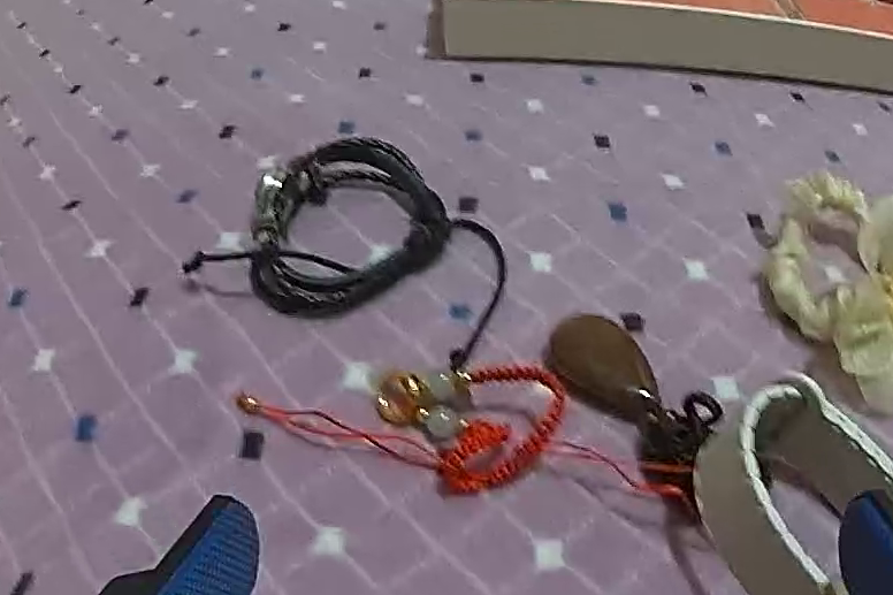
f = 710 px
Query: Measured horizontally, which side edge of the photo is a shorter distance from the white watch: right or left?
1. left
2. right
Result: 2.
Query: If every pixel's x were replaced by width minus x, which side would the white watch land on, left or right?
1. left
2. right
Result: 1.
